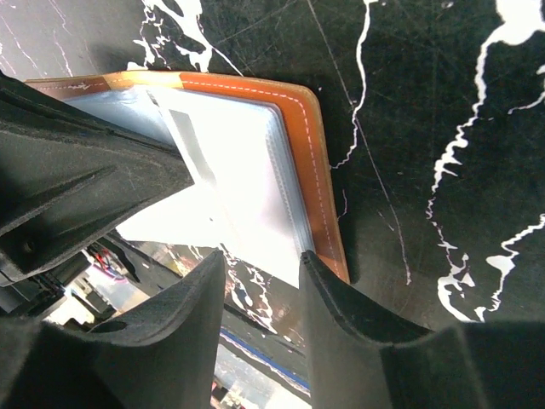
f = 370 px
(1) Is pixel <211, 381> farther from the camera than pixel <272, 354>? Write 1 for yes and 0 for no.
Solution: 0
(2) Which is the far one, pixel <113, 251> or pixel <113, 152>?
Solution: pixel <113, 251>
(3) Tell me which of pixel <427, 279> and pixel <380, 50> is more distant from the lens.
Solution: pixel <427, 279>
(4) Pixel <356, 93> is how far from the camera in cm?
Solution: 9.8
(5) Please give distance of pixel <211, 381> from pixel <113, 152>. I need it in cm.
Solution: 9.0
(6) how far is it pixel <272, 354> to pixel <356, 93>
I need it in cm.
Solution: 30.5
